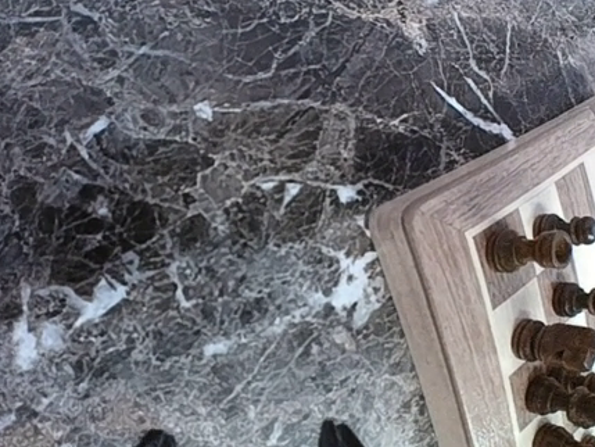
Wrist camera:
[request] Which is nearer in depth, the point at 533,83 or the point at 499,260?
[reply] the point at 499,260
[request] Which is nearer in depth, the point at 282,339 or the point at 68,192?
[reply] the point at 68,192
[request] Which is nearer in depth, the point at 409,356 or the point at 129,294?
[reply] the point at 129,294
[request] From the camera, how far is the point at 171,228?
[reply] 15.1 centimeters
[request] How far is the point at 68,192 to the point at 129,294?
[reply] 3.8 centimeters
[request] How far is it from the point at 409,356 over to the point at 282,339?
[reply] 5.8 centimeters
